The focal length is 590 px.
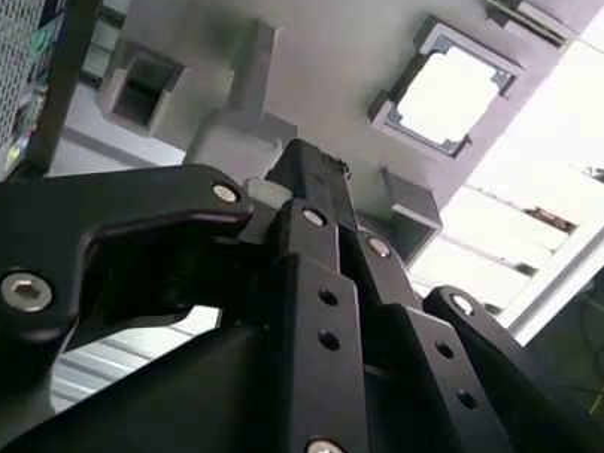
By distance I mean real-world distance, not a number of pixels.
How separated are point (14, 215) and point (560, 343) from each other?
1.686 m

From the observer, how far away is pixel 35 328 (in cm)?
6.5

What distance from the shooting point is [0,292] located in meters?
0.067

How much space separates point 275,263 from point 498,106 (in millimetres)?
269

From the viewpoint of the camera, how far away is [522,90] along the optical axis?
0.330 meters

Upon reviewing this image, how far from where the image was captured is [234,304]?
0.373 ft

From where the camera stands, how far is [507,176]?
14.56 inches

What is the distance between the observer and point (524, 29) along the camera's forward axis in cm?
29.0

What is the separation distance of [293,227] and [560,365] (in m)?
1.702

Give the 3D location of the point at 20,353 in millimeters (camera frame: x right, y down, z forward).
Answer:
(-32, 14, 65)

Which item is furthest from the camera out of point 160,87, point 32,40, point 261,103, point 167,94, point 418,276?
point 418,276

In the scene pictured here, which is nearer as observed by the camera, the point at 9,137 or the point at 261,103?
the point at 261,103

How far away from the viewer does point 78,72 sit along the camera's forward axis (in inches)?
12.32

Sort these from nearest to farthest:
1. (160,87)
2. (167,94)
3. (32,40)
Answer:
(32,40) → (167,94) → (160,87)

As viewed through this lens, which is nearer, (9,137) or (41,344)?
(41,344)

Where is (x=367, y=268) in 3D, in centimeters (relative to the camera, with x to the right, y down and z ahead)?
(1.3, 0.8, 11.8)

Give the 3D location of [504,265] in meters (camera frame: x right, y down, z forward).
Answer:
(0.137, 0.026, 0.410)

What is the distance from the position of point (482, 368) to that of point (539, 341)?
1.600 metres

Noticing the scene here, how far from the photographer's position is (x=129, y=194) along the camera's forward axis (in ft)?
0.316

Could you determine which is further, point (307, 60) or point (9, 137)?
point (307, 60)

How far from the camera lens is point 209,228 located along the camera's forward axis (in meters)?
0.104

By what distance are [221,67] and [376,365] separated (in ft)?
0.833

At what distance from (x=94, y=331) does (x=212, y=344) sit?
0.026 meters
